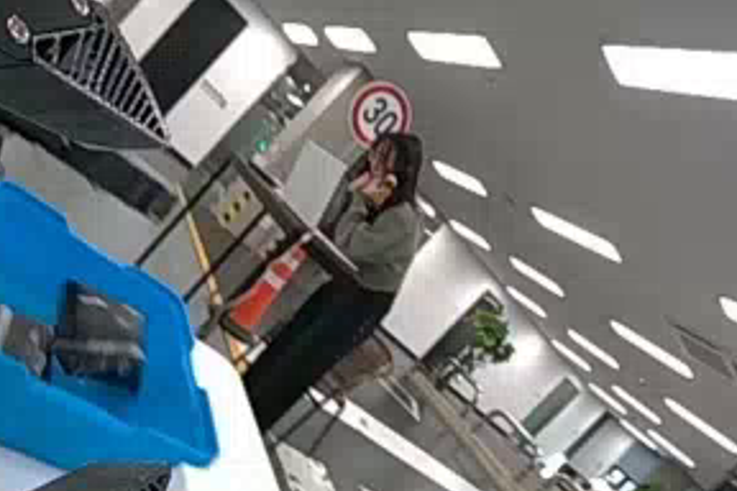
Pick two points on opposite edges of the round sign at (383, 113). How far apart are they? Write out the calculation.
Physical size ≈ 39.3 cm
Edges: (351, 113), (410, 113)
Apparent size = 410 - 351 = 59 px
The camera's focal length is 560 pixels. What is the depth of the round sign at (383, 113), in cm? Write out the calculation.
Distance from the camera = focal length · physical size / apparent size = 560 · 39.3 / 59 = 373.0 cm
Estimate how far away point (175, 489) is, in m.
0.505
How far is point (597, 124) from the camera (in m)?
3.578
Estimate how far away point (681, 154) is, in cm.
319.2
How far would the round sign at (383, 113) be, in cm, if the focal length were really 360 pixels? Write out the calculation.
Distance from the camera = focal length · physical size / apparent size = 360 · 39.3 / 59 = 239.8 cm
